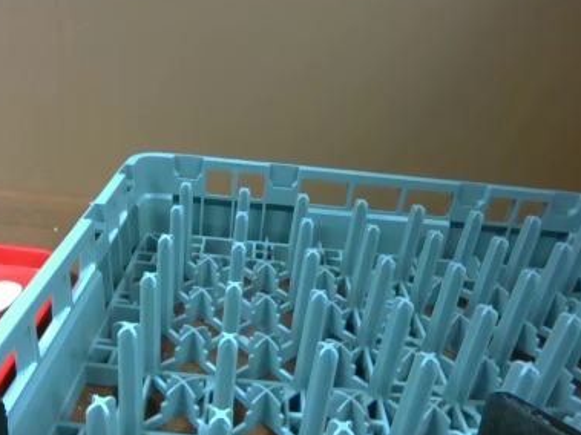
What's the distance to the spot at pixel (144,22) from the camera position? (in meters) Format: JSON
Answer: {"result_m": 0.534}
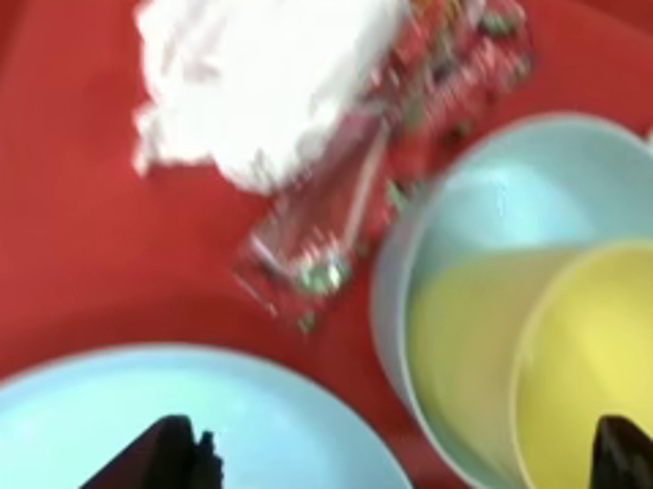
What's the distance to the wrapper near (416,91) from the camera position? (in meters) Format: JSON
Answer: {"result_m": 0.281}
